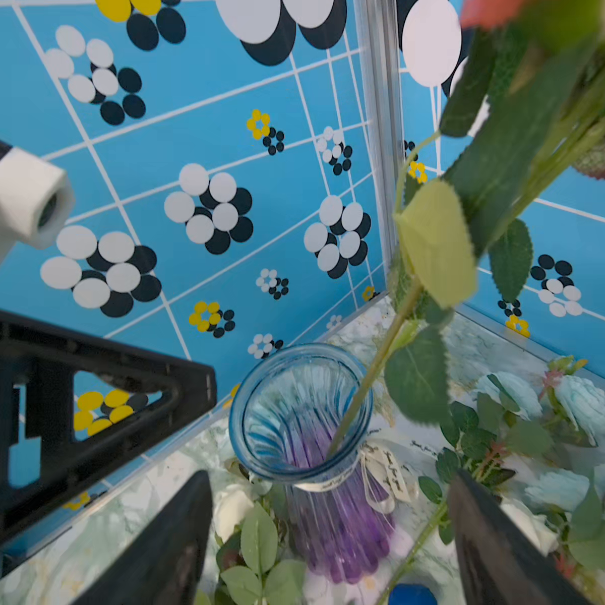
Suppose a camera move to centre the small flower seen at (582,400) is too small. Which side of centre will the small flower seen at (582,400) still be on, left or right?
right
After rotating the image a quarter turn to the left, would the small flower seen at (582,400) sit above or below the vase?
above
